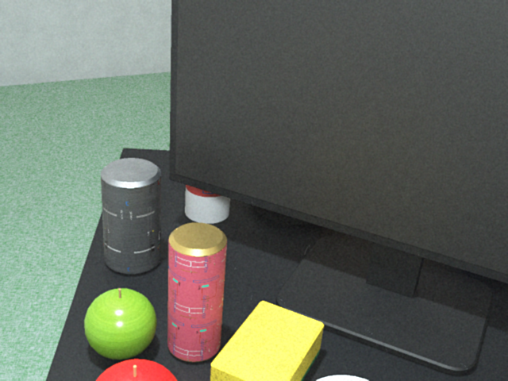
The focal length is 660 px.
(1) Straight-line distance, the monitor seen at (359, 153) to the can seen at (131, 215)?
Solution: about 254 millimetres
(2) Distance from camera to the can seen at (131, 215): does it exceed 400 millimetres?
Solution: yes
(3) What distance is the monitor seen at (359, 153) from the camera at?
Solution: about 693 millimetres
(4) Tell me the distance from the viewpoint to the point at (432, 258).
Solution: about 707 millimetres
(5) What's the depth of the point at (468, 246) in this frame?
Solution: about 683 millimetres
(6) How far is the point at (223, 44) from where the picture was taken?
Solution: about 708 millimetres
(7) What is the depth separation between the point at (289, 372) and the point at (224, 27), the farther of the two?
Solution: about 105 millimetres
